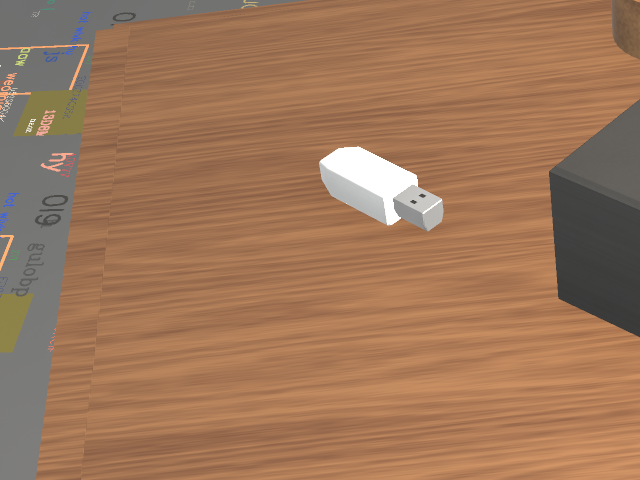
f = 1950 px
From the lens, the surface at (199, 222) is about 22.3 inches away.
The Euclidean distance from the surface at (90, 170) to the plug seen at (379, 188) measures 3.8 inches.
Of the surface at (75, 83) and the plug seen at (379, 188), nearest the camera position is the plug seen at (379, 188).
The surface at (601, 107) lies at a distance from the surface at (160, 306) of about 5.8 inches.
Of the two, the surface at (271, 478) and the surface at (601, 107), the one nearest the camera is the surface at (271, 478).
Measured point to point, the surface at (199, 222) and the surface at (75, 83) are 22.8 inches apart.
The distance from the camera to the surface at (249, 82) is 24.4 inches.
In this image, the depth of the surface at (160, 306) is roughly 21.2 inches.
